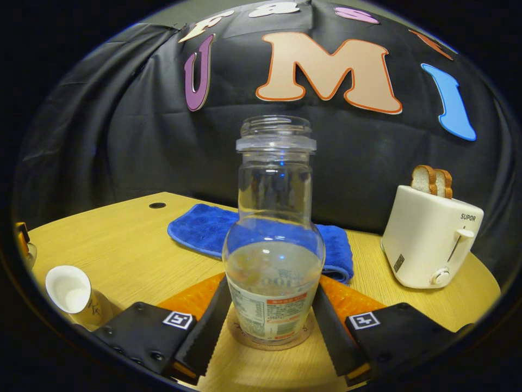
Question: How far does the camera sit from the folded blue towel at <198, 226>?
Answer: About 13.7 in.

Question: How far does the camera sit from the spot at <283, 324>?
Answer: About 3.6 in.

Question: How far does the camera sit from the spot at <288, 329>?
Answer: About 3.8 in.

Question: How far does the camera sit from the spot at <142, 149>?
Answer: About 25.1 in.

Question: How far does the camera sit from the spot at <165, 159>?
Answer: About 24.3 in.

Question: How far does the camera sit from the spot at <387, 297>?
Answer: About 6.5 in.

